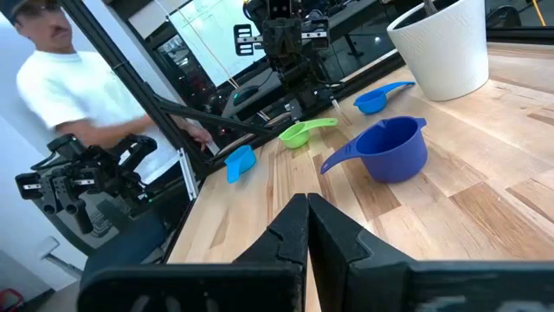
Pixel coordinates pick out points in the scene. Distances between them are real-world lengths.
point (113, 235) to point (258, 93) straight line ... 149.1 cm
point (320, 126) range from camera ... 65.2 cm
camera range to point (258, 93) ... 112.0 cm
